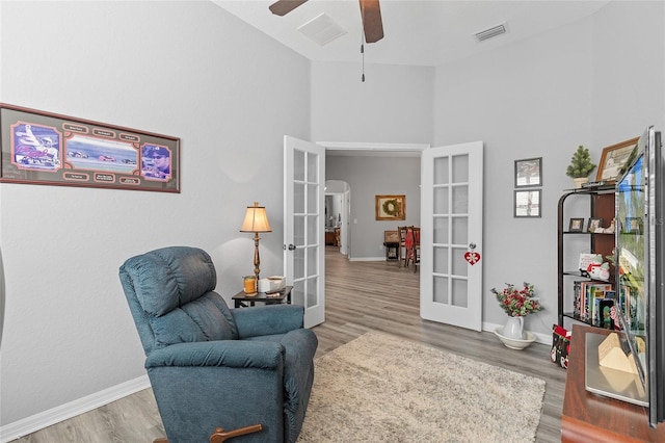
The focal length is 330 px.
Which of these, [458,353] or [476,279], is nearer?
[458,353]

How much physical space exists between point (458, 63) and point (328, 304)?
11.0 feet

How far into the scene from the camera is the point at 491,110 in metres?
3.48

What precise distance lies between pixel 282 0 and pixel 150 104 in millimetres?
1181

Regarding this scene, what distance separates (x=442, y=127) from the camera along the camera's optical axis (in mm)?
3836

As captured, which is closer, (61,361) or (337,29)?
(61,361)

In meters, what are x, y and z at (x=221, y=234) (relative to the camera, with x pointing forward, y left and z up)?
(2.91, 0.97, -0.11)

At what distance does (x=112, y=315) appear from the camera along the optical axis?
87.7 inches

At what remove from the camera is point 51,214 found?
197 centimetres

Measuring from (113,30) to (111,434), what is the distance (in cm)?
249

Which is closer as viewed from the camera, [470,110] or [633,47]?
[633,47]

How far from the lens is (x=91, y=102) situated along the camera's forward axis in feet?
6.95

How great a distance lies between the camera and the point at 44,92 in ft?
6.33

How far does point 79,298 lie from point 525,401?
9.48 ft

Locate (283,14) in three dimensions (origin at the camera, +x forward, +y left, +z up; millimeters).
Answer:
(2250, 334, 1402)

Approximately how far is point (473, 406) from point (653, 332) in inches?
63.6

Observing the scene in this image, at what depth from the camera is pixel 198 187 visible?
2723mm

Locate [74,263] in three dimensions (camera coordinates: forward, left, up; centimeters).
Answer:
(205, 159, -26)

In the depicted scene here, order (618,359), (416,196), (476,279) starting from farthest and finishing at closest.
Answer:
(416,196) → (476,279) → (618,359)

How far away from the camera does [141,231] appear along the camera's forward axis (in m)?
2.36

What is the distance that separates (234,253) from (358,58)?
2.49m

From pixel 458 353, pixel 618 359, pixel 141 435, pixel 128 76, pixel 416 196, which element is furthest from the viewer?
pixel 416 196

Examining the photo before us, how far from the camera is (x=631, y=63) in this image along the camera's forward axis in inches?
96.2
